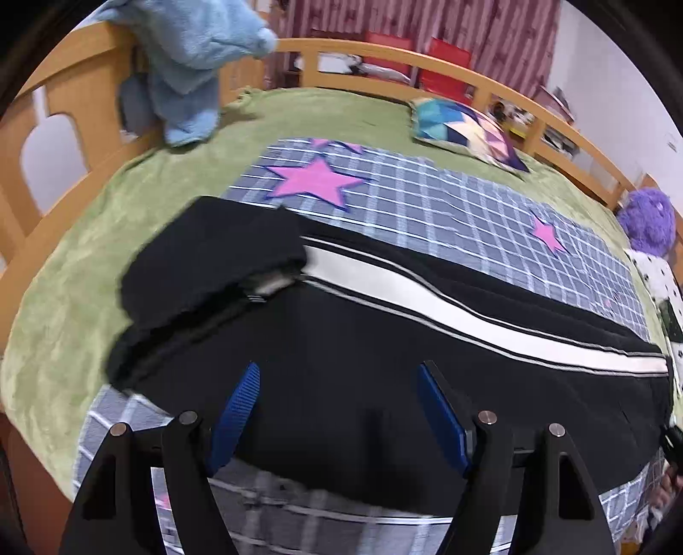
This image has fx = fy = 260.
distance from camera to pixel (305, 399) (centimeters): 18.9
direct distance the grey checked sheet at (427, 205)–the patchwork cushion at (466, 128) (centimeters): 41.8
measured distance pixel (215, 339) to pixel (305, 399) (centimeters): 9.0
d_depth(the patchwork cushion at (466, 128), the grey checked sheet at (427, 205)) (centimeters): 16.8
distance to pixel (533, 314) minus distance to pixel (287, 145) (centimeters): -20.7
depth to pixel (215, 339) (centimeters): 20.3
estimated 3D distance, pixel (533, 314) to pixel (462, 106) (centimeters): 75.6
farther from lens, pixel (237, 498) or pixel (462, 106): pixel (462, 106)
